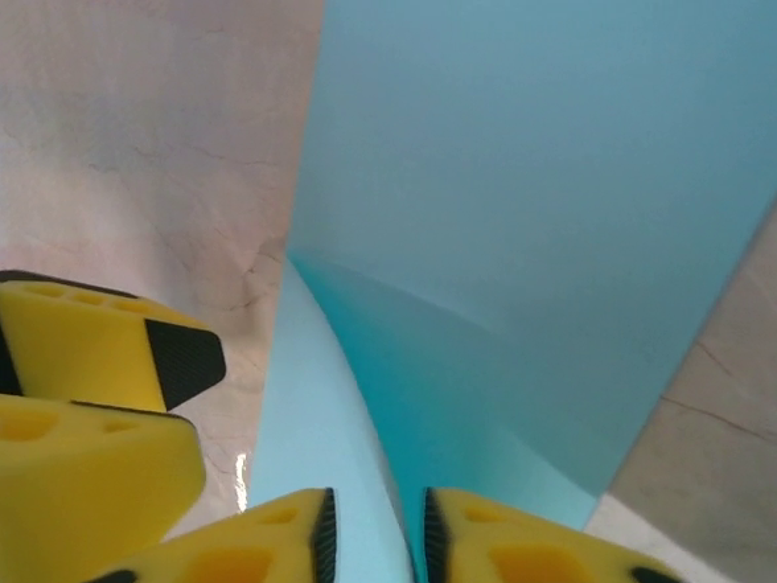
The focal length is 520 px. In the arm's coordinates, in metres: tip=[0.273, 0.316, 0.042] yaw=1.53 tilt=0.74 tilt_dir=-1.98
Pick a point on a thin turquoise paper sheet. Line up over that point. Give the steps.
Thin turquoise paper sheet: at (541, 184)
Spot straight below the gripper: (472, 450)
Error right in the picture ≈ 0.013 m
Error up in the picture ≈ 0.058 m
Picture right, in the arm's axes = (cos(yaw), sin(yaw)) = (cos(1.53), sin(1.53)) = (0.041, 0.999)
Picture up, in the arm's axes = (-sin(yaw), cos(yaw)) = (-0.999, 0.041)
Move = error right · picture right + error up · picture up = 0.013 · (0.041, 0.999) + 0.058 · (-0.999, 0.041) = (-0.057, 0.015) m
Goal = tip + move = (0.273, 0.316) + (-0.057, 0.015) = (0.216, 0.331) m
Length of the move = √((-0.057)² + 0.015²) = 0.059 m
Lined up before the move (within 0.02 m)? 0.059 ≥ 0.02, so no
